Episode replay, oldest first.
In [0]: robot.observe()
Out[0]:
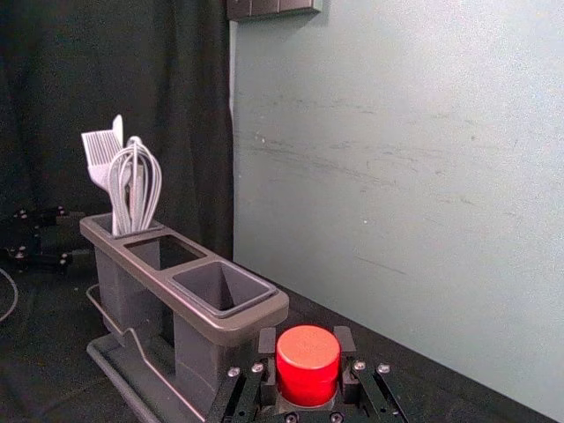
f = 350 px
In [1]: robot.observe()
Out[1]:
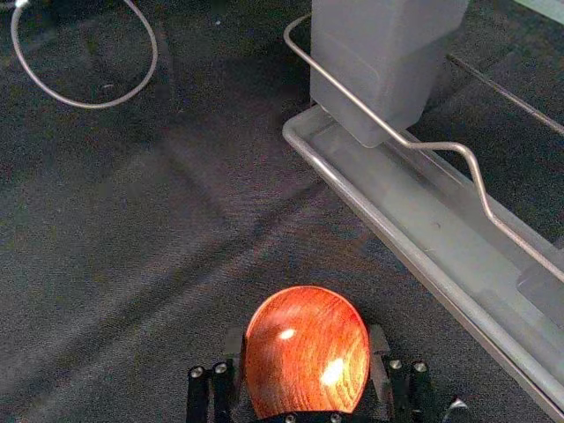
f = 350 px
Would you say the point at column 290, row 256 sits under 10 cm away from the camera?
no
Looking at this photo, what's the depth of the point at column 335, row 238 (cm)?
22.9 cm
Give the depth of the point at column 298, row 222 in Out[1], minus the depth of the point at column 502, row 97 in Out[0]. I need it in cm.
-33.6 cm
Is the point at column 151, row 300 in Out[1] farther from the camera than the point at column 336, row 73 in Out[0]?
no
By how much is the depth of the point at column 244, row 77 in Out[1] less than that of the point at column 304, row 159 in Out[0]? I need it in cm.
55.4 cm
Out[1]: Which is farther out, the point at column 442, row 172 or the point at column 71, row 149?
the point at column 71, row 149
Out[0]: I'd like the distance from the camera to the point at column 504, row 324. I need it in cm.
64.2 cm
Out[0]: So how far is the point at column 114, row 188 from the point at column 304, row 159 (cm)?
58.5 cm
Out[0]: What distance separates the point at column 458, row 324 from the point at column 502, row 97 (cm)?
43.7 cm
